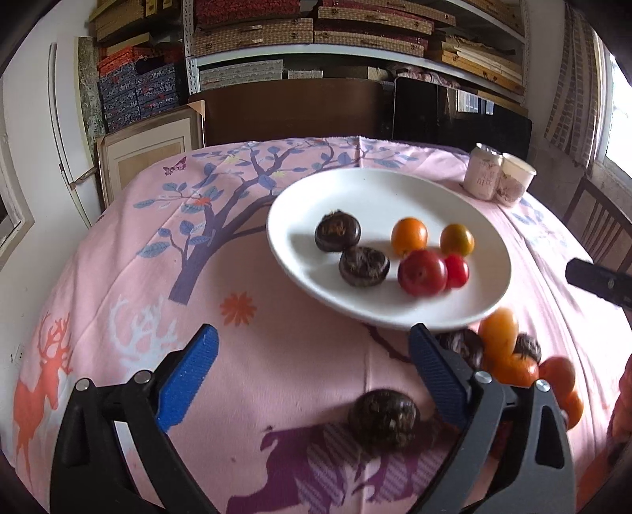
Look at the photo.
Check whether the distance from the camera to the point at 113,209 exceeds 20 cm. yes
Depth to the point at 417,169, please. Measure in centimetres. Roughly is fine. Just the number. 41
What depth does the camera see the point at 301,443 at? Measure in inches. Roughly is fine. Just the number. 5
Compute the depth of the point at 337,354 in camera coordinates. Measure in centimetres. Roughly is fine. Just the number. 16
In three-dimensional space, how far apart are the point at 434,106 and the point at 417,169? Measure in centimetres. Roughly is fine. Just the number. 77
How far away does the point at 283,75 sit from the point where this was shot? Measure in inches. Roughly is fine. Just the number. 34
